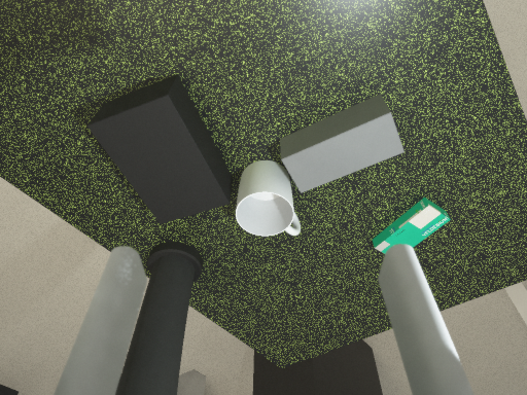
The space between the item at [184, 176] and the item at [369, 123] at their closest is 8.2 centimeters.
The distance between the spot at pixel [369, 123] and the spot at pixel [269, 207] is 18.8 centimeters.
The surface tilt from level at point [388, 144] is 0 deg.
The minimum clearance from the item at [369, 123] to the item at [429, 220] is 12.6 centimeters.
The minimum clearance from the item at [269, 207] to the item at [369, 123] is 1.2 centimeters.
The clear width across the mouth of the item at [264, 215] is 7.2 centimeters.
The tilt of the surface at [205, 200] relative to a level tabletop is 0 deg.
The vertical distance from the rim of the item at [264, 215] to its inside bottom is 7.0 centimeters.
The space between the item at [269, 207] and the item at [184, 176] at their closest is 0.8 centimeters.
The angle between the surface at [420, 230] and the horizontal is 0 deg.
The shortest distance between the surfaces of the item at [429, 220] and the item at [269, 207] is 13.8 centimeters.
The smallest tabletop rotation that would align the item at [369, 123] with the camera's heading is 62 deg.
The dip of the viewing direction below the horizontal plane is 51 deg.
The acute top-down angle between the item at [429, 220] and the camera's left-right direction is 55 deg.
